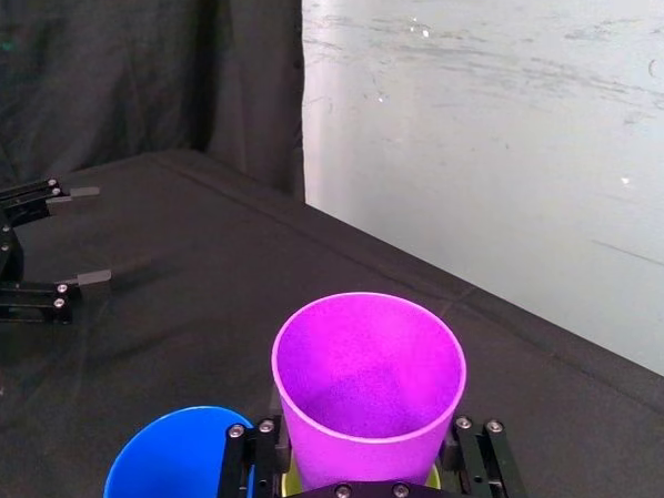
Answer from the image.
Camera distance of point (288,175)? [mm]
813mm.

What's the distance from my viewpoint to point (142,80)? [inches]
26.9in.

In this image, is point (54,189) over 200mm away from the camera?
Yep.

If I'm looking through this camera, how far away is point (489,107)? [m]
0.619m.

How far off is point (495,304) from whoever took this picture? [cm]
39.3cm.

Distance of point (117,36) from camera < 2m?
Yep.

